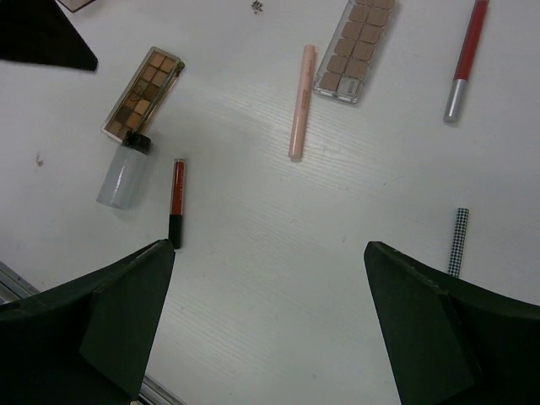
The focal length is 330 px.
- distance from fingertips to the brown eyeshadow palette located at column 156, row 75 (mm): 354
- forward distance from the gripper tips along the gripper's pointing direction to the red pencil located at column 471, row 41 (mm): 247
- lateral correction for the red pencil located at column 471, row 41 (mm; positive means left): -197
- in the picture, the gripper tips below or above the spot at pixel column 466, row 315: above
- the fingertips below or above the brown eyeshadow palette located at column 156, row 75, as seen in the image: below
